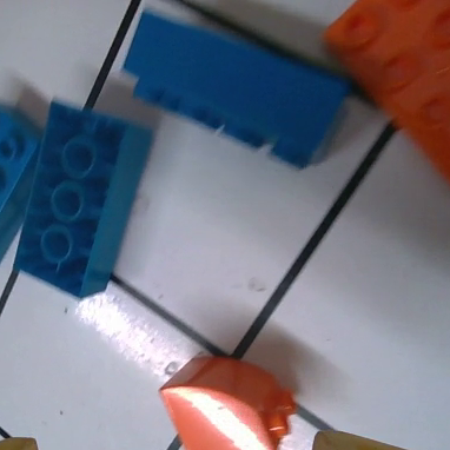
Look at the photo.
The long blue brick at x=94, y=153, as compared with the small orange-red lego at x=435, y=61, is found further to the left in the image.
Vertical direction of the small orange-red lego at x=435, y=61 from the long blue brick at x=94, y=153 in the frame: up
